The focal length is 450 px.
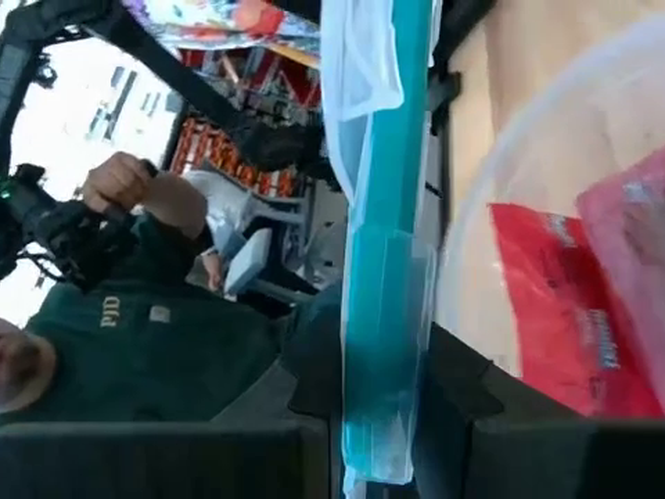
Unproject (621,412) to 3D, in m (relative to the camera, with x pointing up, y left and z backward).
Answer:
(-0.058, -0.103, -0.160)

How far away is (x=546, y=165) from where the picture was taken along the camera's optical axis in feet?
0.891

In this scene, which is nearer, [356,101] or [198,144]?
[356,101]

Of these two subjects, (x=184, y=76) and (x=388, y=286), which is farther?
(x=184, y=76)

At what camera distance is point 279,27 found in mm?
1954

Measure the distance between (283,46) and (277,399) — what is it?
227.0 cm

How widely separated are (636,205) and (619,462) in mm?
177

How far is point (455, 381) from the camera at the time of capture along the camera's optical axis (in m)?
0.069

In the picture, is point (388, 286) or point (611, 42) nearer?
point (388, 286)

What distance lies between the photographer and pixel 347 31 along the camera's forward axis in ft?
0.262

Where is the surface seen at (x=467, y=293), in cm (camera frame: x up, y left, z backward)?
(-3.1, -9.4, -31.5)

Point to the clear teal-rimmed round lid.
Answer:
(381, 208)

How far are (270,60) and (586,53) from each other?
8.360ft

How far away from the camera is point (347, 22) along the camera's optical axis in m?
0.079

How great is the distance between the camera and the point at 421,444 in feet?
0.270

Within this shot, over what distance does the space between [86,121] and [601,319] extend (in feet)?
13.694

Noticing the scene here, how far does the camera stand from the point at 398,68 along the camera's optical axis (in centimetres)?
7.4

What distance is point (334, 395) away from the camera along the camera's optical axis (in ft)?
0.214
